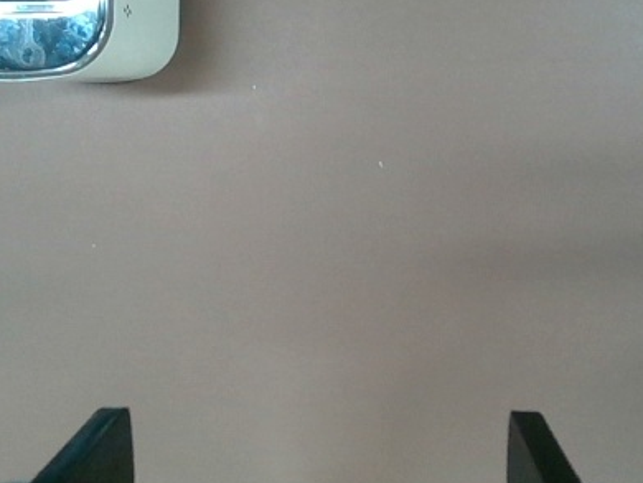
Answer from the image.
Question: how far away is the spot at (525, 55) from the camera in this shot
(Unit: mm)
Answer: About 575 mm.

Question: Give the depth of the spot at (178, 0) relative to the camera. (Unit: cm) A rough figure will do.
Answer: About 57 cm.

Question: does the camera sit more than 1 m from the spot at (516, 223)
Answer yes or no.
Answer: No.

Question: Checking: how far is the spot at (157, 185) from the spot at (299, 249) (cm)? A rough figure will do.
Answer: About 15 cm.

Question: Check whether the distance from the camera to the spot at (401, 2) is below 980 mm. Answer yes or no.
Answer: Yes.

